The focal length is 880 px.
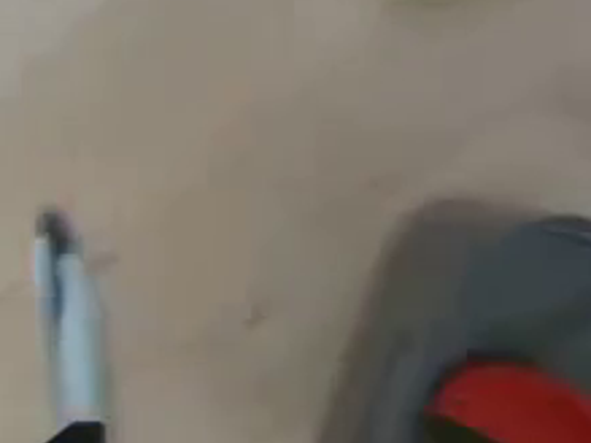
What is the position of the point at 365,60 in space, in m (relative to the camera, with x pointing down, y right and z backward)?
(-0.047, 0.020, -0.268)

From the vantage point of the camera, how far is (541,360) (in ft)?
0.96

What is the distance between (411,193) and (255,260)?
5.2 centimetres

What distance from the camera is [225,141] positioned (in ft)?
0.88

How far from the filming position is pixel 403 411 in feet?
0.93

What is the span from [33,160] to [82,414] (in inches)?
3.28

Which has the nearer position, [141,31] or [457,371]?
[141,31]

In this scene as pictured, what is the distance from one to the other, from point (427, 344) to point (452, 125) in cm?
6.8

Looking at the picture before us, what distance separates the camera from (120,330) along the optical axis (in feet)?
0.90

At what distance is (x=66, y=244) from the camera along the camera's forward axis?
0.880ft

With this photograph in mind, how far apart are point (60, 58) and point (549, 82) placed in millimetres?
145

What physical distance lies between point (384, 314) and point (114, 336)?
0.09 metres

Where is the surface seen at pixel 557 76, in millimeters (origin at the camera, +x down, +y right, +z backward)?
(-42, 76, -276)

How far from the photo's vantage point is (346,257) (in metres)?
0.28

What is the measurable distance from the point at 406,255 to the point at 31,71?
5.04 inches

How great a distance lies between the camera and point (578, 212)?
0.29 metres

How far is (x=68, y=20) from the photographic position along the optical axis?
0.26 meters

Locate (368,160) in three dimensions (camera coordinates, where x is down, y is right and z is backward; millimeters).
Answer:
(-18, 21, -275)

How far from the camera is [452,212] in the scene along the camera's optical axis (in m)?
0.28
